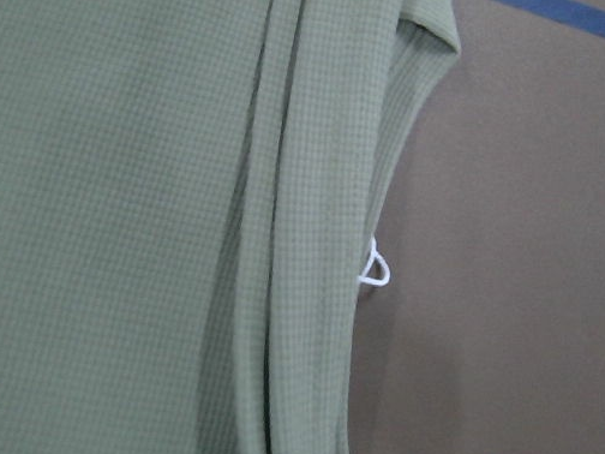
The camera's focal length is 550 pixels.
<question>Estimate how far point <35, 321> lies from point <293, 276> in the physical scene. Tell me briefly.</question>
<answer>2.8 inches</answer>
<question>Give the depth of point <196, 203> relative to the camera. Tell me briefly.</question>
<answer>Looks like 6.5 inches.</answer>
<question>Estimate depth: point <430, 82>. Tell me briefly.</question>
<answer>About 7.2 inches.</answer>
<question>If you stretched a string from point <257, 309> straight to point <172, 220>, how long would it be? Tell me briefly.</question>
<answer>Roughly 1.4 inches.</answer>
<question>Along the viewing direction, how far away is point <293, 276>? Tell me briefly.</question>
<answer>About 6.3 inches from the camera.</answer>
